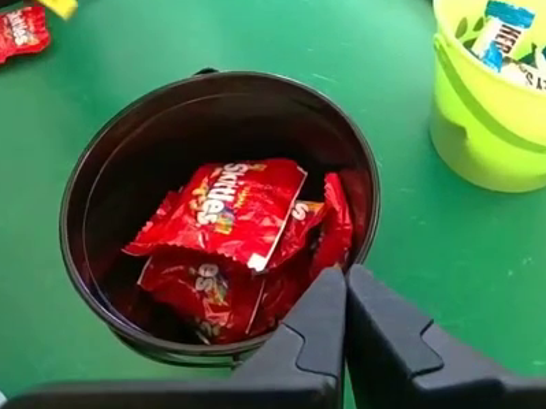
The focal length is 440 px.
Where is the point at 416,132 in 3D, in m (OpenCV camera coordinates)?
(0.115, -0.058, 0.347)

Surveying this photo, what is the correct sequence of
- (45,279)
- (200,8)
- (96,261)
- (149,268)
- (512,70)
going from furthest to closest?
(200,8), (45,279), (512,70), (149,268), (96,261)

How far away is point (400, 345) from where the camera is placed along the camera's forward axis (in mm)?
64

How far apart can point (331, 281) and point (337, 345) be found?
0.089 feet

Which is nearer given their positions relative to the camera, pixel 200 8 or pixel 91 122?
pixel 91 122

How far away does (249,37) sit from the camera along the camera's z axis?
0.42 meters

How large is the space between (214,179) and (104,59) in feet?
0.83

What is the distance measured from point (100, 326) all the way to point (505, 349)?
260 millimetres

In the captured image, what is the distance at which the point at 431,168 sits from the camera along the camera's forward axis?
0.33m

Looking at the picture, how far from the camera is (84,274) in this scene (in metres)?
0.20

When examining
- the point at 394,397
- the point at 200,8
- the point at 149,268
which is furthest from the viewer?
the point at 200,8

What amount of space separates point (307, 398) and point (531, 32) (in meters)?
0.36

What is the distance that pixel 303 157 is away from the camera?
25.5 cm

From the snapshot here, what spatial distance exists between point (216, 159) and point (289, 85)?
3.02 inches

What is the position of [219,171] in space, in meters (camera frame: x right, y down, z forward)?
(-0.030, -0.019, 0.255)

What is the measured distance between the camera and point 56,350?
296mm

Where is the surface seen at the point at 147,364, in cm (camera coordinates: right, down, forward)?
(-7.9, 10.1, 28.4)

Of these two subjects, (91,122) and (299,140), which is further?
(91,122)

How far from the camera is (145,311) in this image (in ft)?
0.80

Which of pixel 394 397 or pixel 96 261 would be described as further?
pixel 96 261

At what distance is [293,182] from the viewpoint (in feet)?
0.82

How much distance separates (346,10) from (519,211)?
0.826 feet

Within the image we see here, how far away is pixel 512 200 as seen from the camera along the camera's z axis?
308 mm
